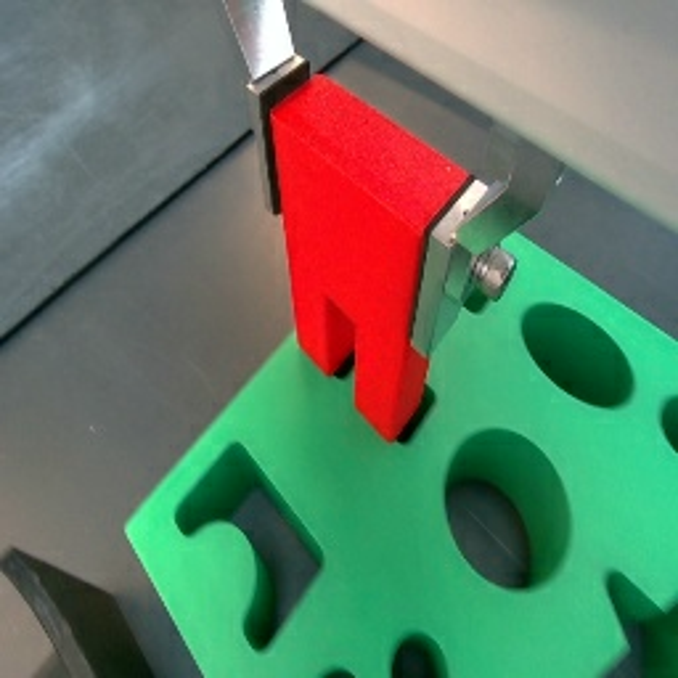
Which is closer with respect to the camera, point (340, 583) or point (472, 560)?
point (340, 583)

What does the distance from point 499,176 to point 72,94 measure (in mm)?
339

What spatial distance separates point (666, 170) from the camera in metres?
0.059

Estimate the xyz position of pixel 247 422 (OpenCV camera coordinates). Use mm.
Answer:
(-40, 30, 199)

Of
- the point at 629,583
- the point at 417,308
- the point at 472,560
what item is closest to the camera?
the point at 417,308

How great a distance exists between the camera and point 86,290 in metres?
0.310

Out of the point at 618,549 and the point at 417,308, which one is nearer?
the point at 417,308

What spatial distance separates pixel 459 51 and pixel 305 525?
14.7 centimetres

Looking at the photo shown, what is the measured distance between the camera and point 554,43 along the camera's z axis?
0.062 m

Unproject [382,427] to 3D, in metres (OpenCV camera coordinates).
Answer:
(0.023, 0.030, 0.184)

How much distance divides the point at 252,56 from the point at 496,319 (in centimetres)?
15.2

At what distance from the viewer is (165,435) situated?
255 mm

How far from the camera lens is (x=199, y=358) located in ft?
0.909

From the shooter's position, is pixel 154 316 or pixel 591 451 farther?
pixel 154 316

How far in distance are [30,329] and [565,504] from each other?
0.346 meters

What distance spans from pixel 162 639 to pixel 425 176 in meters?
0.206

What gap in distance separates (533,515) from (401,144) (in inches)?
6.23

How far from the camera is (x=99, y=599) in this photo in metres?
0.196

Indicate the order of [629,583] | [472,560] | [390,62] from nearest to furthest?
[629,583]
[472,560]
[390,62]

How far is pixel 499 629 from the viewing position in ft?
0.509

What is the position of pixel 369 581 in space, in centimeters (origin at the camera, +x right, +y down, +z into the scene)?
(1.5, 7.3, 16.5)

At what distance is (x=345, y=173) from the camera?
0.390 feet

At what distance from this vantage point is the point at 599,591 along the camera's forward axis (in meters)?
0.158
